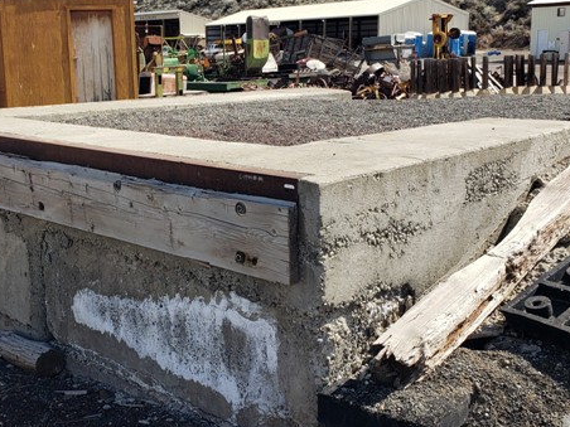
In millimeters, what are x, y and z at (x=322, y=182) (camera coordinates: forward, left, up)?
(3462, -151, 131)

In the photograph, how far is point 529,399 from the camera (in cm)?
370

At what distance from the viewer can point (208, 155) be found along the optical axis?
169 inches

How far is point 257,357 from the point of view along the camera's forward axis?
12.8ft

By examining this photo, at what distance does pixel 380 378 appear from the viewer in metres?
3.71

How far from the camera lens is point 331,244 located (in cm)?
355

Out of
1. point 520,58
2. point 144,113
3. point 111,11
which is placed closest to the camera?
point 144,113

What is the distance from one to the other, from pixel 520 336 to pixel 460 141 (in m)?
1.25

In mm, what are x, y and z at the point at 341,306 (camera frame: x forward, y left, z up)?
(3693, -241, -406)

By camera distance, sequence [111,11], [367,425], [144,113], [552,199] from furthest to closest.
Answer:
[111,11]
[144,113]
[552,199]
[367,425]

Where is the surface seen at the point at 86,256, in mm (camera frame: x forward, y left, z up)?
(4698, 1136, -247)

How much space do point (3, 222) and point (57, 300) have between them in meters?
0.71

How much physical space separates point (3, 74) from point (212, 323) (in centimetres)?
768

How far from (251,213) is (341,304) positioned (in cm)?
56

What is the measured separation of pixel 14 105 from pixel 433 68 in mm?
9555

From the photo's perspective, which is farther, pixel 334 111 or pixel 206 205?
pixel 334 111

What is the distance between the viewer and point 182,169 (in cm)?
400

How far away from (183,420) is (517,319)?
1.72 m

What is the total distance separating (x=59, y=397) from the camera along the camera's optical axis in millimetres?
4675

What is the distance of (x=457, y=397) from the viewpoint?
3.61 meters

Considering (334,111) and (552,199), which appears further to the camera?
(334,111)

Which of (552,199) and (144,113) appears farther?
(144,113)

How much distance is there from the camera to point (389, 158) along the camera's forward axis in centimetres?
412
